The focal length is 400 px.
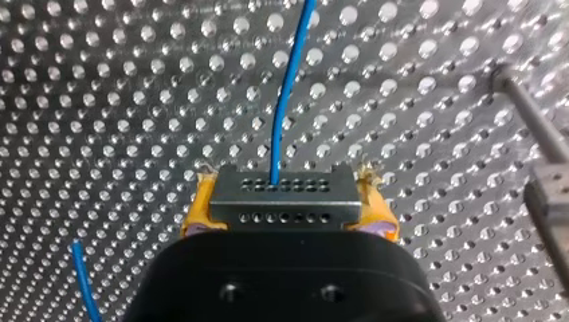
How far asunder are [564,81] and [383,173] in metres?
0.106

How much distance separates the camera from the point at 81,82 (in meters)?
0.275

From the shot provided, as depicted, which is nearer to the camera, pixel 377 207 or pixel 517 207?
pixel 377 207

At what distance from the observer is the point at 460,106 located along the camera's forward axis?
223 mm

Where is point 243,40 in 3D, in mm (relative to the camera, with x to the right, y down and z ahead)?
(-23, -73, 233)

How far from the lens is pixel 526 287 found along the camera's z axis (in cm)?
27.3

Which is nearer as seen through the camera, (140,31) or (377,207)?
(377,207)

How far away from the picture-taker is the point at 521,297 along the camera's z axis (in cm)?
27.8

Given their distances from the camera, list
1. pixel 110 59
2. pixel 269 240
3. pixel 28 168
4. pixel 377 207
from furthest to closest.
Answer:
pixel 28 168, pixel 110 59, pixel 377 207, pixel 269 240

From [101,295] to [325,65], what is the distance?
0.323 metres

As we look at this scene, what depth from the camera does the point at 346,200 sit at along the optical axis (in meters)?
0.112

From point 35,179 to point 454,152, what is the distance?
0.322 meters

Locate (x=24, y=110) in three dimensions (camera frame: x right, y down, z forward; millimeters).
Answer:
(-192, -41, 299)

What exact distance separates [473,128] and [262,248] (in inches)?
7.42

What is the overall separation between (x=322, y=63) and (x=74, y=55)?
0.539ft

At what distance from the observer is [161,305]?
0.068 meters

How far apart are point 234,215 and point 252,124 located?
0.495 ft

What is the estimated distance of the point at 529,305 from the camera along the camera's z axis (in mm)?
280

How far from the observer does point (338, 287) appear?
70mm

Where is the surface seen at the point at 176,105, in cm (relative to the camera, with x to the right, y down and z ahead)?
(-7.1, -4.0, 26.6)

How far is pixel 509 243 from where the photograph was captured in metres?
0.259

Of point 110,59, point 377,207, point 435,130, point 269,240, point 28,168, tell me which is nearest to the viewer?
point 269,240

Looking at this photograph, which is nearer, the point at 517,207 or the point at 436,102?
the point at 436,102
